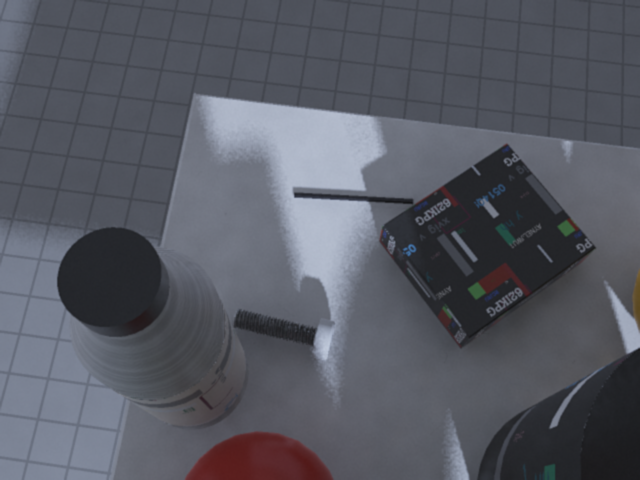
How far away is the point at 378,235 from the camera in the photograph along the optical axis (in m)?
0.406

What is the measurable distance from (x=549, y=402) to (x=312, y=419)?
122 mm

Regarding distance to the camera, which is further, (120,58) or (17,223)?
(120,58)

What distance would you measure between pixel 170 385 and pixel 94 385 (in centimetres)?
86.9

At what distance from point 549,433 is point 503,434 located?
90 millimetres

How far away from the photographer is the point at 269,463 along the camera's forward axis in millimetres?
312

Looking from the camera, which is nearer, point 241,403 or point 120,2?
point 241,403

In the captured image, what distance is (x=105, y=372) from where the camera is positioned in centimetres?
26.1

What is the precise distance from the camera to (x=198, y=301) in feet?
0.864

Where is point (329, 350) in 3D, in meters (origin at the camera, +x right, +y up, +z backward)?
(0.005, -0.053, -0.382)

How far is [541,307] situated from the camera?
1.290 feet

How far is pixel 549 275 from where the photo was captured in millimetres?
373

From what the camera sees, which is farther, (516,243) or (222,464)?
(516,243)

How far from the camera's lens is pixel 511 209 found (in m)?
0.384

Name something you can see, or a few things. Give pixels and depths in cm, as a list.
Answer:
- bolt [289, 331]: 37.7 cm
- box [484, 244]: 37.8 cm

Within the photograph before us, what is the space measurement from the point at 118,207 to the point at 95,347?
948 mm

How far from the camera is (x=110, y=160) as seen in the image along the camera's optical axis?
119.5cm

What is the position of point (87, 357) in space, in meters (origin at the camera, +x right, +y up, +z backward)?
(-0.076, -0.039, -0.262)
